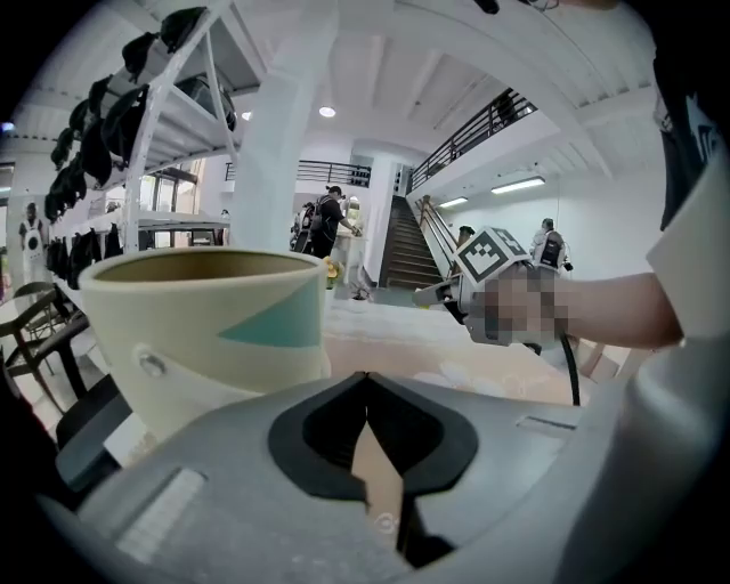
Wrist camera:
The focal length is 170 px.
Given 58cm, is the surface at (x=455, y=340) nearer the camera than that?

Yes.

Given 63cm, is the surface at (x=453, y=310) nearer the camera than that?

Yes.

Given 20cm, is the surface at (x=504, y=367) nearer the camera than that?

No.

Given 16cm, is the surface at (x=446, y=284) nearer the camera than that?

No.

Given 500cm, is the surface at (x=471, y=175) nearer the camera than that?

Yes.

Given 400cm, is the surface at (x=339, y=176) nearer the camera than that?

No.

